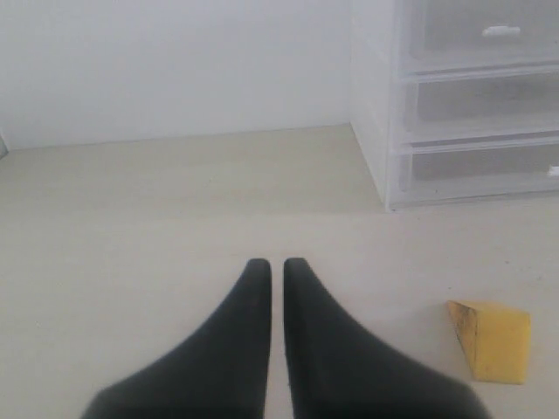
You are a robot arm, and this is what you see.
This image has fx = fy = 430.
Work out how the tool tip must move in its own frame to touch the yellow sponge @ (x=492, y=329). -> Move the gripper 5.4 in right, 4.4 in down and 5.2 in forward.
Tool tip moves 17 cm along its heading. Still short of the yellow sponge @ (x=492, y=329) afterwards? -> nope
